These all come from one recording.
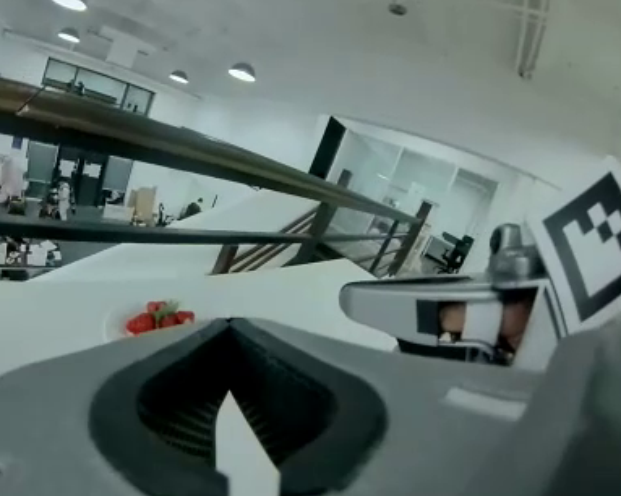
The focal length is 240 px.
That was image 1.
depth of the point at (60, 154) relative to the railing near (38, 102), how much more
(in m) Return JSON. {"result_m": 3.87}
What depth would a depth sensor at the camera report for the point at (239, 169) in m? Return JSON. {"result_m": 0.53}
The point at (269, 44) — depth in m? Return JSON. {"result_m": 4.04}
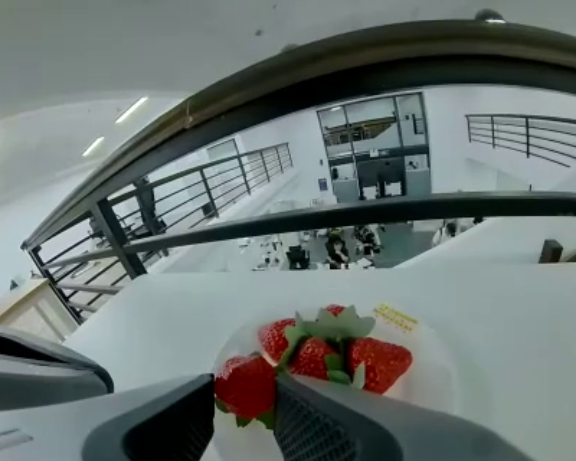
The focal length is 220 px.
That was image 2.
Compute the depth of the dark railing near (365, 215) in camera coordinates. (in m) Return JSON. {"result_m": 0.34}
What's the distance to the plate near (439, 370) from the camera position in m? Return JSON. {"result_m": 0.11}
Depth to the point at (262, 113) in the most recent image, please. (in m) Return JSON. {"result_m": 0.30}
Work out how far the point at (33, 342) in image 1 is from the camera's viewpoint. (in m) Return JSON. {"result_m": 0.16}
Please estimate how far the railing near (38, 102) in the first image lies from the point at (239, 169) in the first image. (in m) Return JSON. {"result_m": 0.42}
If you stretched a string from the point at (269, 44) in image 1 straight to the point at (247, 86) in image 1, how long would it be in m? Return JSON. {"result_m": 1.32}
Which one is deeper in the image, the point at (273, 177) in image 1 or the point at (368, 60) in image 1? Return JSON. {"result": "point at (368, 60) in image 1"}
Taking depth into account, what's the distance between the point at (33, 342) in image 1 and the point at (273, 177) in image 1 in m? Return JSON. {"result_m": 0.61}
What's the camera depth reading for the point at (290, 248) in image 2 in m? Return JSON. {"result_m": 6.07}
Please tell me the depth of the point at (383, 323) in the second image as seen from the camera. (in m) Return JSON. {"result_m": 0.13}
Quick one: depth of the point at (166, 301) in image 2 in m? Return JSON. {"result_m": 0.25}
